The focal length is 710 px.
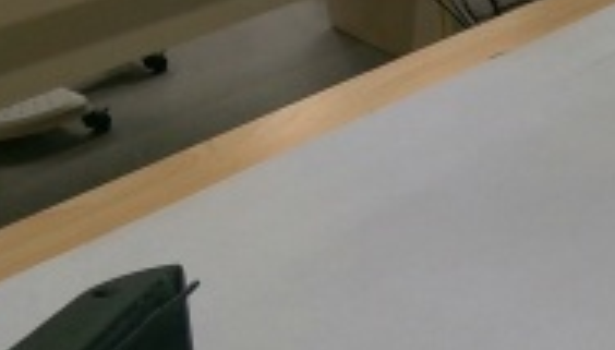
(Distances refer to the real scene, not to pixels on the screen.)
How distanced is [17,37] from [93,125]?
0.618 meters

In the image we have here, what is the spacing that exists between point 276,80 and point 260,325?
70.32 inches

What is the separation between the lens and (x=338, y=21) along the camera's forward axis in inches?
90.02

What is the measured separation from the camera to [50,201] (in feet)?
5.814

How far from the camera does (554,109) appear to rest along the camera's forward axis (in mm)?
461

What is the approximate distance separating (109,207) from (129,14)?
1.045 metres

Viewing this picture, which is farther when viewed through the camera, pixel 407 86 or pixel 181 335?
pixel 407 86

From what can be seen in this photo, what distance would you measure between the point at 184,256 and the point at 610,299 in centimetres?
23.1

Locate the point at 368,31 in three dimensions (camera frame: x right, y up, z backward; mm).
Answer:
(185, 419, -2133)

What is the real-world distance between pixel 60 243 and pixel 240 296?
0.167 m

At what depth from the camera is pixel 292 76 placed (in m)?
2.096

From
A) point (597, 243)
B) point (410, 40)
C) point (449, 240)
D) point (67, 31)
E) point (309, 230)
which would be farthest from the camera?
point (410, 40)

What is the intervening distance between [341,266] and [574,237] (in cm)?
12.3

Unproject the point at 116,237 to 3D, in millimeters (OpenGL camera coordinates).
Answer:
(-110, -38, -442)

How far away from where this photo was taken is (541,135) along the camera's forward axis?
43.6 cm

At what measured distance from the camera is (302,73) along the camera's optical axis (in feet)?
6.884

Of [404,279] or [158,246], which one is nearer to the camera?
[404,279]

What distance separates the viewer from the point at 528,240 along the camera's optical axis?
35.7 cm

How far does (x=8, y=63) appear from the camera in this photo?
1.420 m

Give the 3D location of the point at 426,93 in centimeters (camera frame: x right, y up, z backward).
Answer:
(8.7, 5.9, -51.2)

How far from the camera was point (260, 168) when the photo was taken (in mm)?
473

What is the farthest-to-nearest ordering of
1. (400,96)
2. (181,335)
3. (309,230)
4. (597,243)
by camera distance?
(400,96), (309,230), (597,243), (181,335)

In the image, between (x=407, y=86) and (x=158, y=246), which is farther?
(x=407, y=86)
